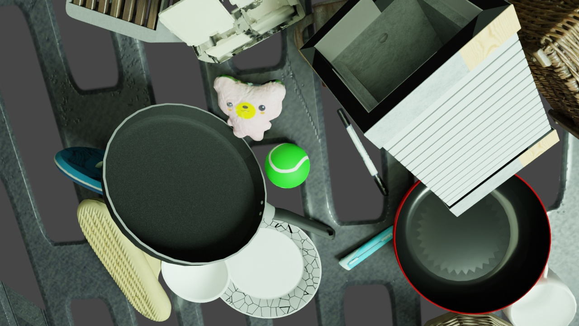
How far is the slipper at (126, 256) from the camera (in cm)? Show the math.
Edges: (86, 199), (169, 317)
Actual span parallel to the image plane: about 23.3 cm
Span in the image = sqrt((169 - 86)^2 + (317 - 199)^2) = 144 px
Focal length: about 420 px
Depth = focal length * actual span / span in the image = 420 * 23.3 / 144 = 68.0 cm
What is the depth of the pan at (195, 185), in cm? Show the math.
Edges: (102, 186), (266, 186)
Actual span parallel to the image plane: about 23.0 cm
Span in the image = 266 - 102 = 164 px
Depth = focal length * actual span / span in the image = 420 * 23.0 / 164 = 58.9 cm
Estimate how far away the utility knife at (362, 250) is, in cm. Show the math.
Edges: (342, 267), (392, 232)
Actual span parallel to the image plane: about 9.6 cm
Span in the image = sqrt((392 - 342)^2 + (267 - 232)^2) = 61 px
Depth = focal length * actual span / span in the image = 420 * 9.6 / 61 = 66.1 cm
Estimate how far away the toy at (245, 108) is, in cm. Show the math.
Edges: (213, 88), (285, 88)
Actual span parallel to the image plane: about 10.2 cm
Span in the image = 285 - 213 = 72 px
Depth = focal length * actual span / span in the image = 420 * 10.2 / 72 = 59.5 cm
